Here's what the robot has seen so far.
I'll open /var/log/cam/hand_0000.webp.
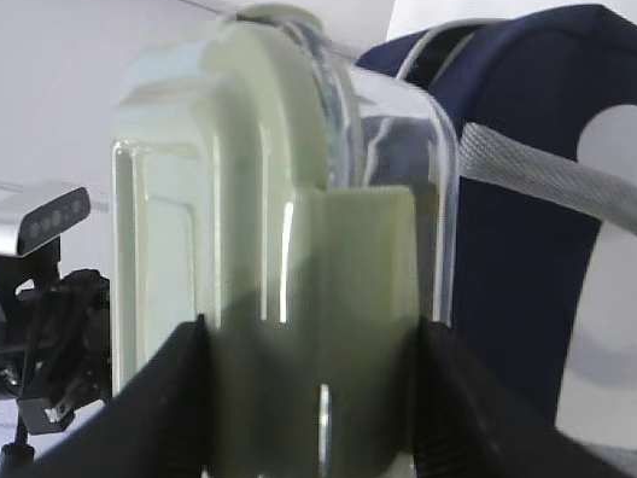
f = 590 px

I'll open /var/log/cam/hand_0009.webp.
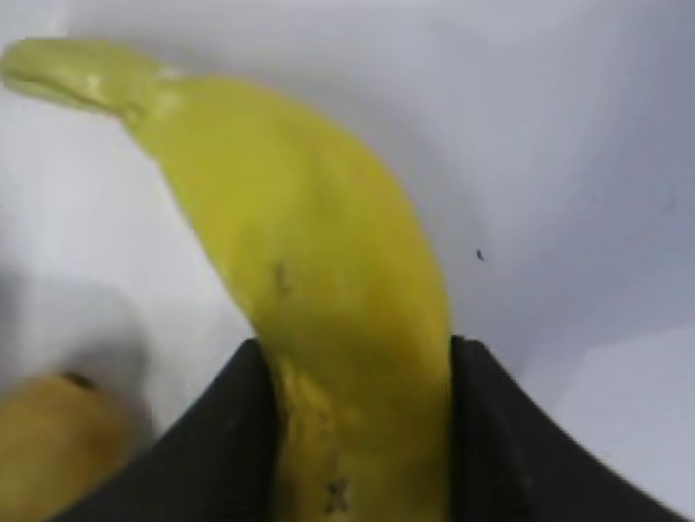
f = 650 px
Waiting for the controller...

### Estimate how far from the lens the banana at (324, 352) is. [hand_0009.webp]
around 98 millimetres

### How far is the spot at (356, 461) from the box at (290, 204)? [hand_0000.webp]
around 44 millimetres

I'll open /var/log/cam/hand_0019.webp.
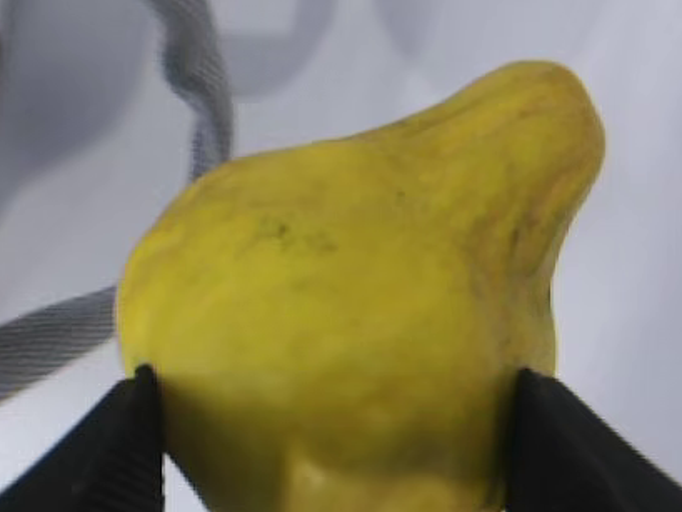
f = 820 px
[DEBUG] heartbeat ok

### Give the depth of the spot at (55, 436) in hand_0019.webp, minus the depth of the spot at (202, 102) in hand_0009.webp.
182 millimetres

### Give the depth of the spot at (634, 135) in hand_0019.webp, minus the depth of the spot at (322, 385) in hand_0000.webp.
150 millimetres

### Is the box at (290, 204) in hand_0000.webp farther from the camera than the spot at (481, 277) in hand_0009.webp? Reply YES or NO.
NO

